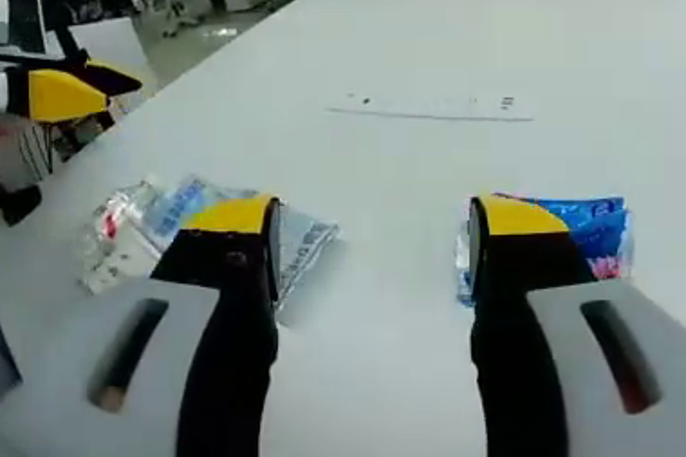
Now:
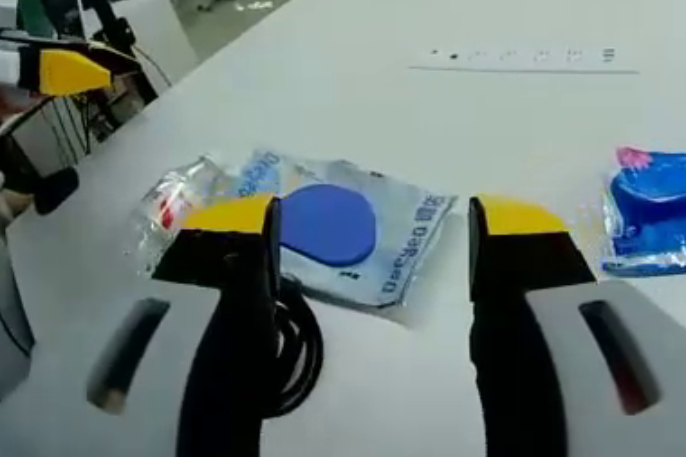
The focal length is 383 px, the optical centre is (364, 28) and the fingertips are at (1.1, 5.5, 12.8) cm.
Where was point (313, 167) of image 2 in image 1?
[230, 193]
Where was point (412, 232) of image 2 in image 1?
[297, 252]
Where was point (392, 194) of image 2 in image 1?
[288, 220]
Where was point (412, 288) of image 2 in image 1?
[290, 296]
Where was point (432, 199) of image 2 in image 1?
[317, 226]
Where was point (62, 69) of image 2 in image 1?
[52, 92]
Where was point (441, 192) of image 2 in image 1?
[325, 221]
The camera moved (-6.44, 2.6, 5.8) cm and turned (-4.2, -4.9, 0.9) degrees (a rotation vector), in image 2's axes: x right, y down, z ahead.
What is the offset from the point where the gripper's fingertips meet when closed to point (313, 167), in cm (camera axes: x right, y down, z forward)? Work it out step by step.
In image 1: (230, 193)
Lens distortion: too large to triangulate
Depth by eye ≈ 35.5 cm
Right of the camera ≈ -5.1 cm
Down from the camera ≈ 13.6 cm
Offset = (right, down, depth) − fingertips = (-5.1, 13.6, 35.5) − (1.1, 5.5, 12.8) = (-6.2, 8.1, 22.7) cm
Between the fingers? no
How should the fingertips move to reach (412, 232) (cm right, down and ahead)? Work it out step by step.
In image 1: (297, 252)
Lens distortion: too large to triangulate
Depth by eye ≈ 24.7 cm
Right of the camera ≈ 3.4 cm
Down from the camera ≈ 14.7 cm
Offset = (right, down, depth) − fingertips = (3.4, 14.7, 24.7) − (1.1, 5.5, 12.8) = (2.3, 9.2, 11.9) cm
Between the fingers? no
